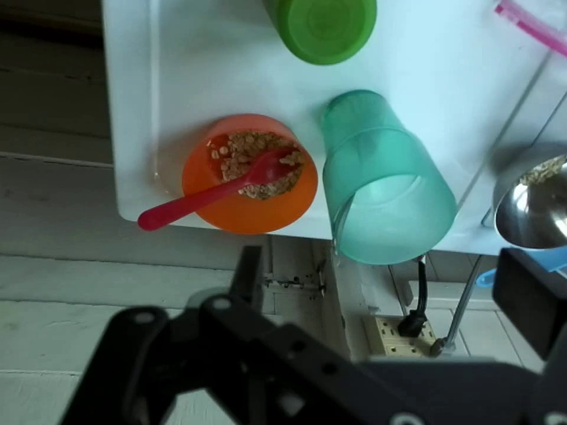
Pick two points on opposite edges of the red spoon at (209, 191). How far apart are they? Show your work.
Physical span ≈ 13.5 cm
Edges: (137, 223), (279, 162)
Apparent span = √((279 - 137)² + (223 - 162)²) = 155 px
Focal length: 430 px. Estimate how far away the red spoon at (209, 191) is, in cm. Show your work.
Depth = focal length × physical span / apparent span = 430 × 13.5 / 155 = 37.5 cm
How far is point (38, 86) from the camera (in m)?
1.03
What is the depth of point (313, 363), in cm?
8.6
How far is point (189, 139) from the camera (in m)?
0.40
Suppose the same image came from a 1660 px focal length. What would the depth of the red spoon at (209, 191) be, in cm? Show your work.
Depth = focal length × physical span / apparent span = 1660 × 13.5 / 155 = 144.6 cm
